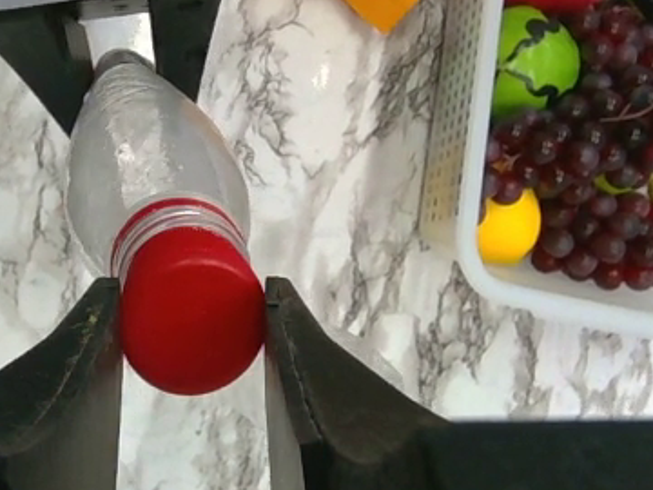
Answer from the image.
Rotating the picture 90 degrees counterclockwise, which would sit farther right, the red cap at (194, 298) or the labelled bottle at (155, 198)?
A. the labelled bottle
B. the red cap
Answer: B.
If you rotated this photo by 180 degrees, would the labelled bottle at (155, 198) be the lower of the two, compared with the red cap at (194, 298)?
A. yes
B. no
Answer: A.
